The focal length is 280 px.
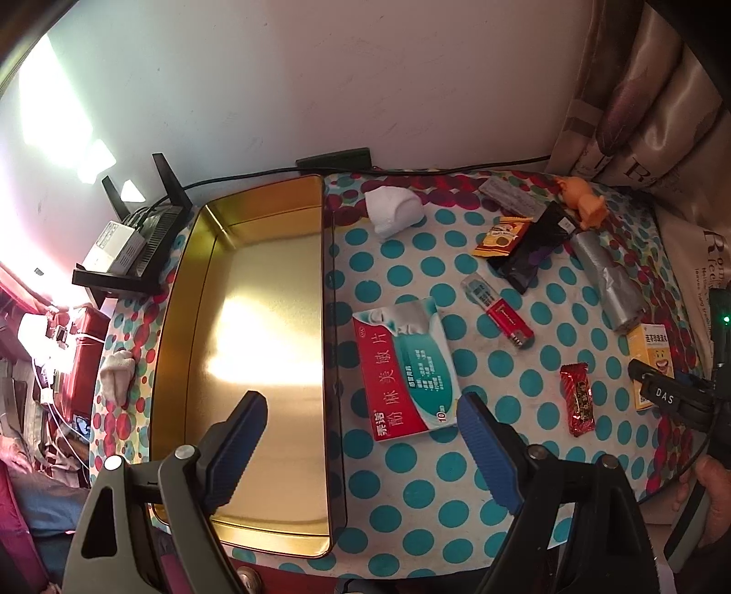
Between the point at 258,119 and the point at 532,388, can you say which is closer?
the point at 532,388

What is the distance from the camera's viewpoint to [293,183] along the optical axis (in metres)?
0.29

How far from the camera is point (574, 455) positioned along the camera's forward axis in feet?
0.56

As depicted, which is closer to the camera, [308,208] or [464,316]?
[464,316]

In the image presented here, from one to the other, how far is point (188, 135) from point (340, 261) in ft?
0.95

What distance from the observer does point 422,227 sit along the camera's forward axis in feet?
0.98

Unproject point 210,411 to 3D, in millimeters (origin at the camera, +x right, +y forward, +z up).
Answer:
(-150, 227, -93)

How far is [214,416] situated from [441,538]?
0.740ft

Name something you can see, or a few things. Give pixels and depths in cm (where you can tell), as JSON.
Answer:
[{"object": "red-and-green medicine box", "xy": [405, 365]}, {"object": "gold tray", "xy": [256, 320], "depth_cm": 26.7}]

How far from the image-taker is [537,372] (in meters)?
0.21

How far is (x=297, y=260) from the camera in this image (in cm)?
29.5

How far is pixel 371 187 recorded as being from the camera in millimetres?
340

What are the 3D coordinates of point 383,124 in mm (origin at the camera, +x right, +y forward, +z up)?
(18, 276, 222)

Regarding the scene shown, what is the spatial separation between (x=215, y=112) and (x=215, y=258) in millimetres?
195

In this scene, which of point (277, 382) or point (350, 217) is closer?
point (277, 382)

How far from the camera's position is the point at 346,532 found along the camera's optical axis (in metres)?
0.18

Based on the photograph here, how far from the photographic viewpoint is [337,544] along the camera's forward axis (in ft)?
0.57

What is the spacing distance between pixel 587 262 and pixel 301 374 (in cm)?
31.8
